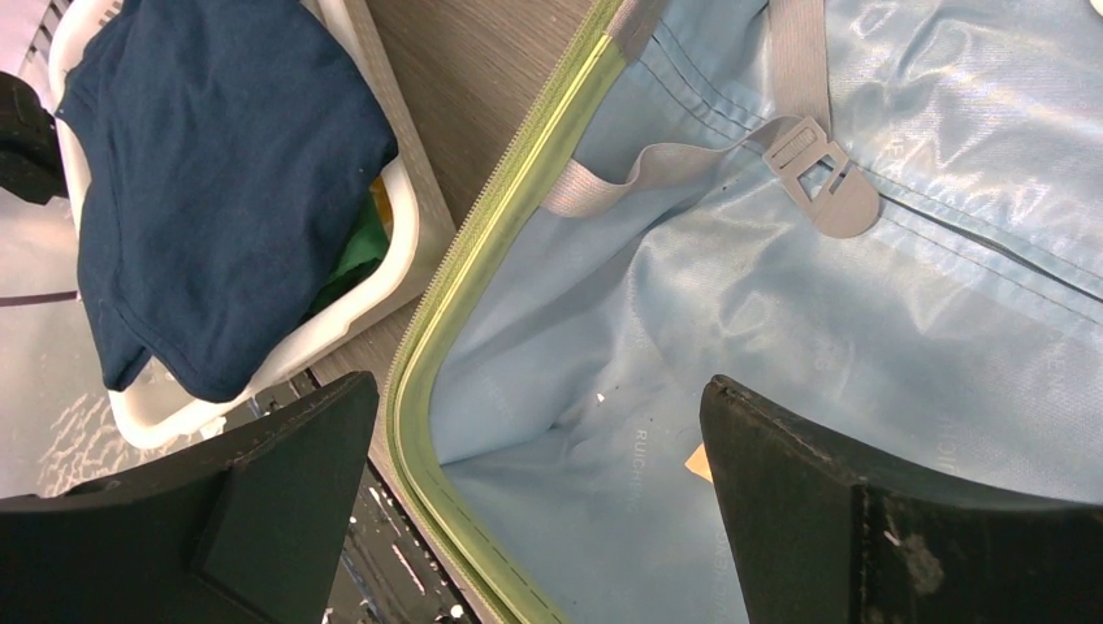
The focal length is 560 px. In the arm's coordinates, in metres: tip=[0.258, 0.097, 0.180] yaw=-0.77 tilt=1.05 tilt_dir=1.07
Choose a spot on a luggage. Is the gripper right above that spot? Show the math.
Luggage: at (860, 272)
Spot straight below the gripper: (669, 385)
Gap right in the image ≈ 0.092 m
Gap up in the image ≈ 0.052 m
Image right, in the arm's axes = (cos(yaw), sin(yaw)) = (cos(-0.77), sin(-0.77)) = (0.718, -0.696)
Image up, in the arm's axes = (-sin(yaw), cos(yaw)) = (0.696, 0.718)
Move = gap right × image right + gap up × image up = 0.092 × (0.718, -0.696) + 0.052 × (0.696, 0.718) = (0.102, -0.027) m
Target = tip + move = (0.258, 0.097) + (0.102, -0.027) = (0.360, 0.070) m
Length of the move = √(0.102² + (-0.027)²) = 0.106 m
Lined up (within 0.02 m)? 0.106 ≥ 0.02, so no
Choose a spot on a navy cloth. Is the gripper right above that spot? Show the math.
Navy cloth: at (220, 111)
Spot straight below the gripper: (669, 385)
Gap right in the image ≈ -0.191 m
Gap up in the image ≈ 0.137 m
Image right, in the arm's axes = (cos(yaw), sin(yaw)) = (cos(-0.77), sin(-0.77)) = (0.718, -0.696)
Image up, in the arm's axes = (-sin(yaw), cos(yaw)) = (0.696, 0.718)
Move = gap right × image right + gap up × image up = -0.191 × (0.718, -0.696) + 0.137 × (0.696, 0.718) = (-0.042, 0.231) m
Target = tip + move = (0.258, 0.097) + (-0.042, 0.231) = (0.216, 0.328) m
Length of the move = √((-0.042)² + 0.231²) = 0.235 m
Lined up (within 0.02 m)? 0.235 ≥ 0.02, so no
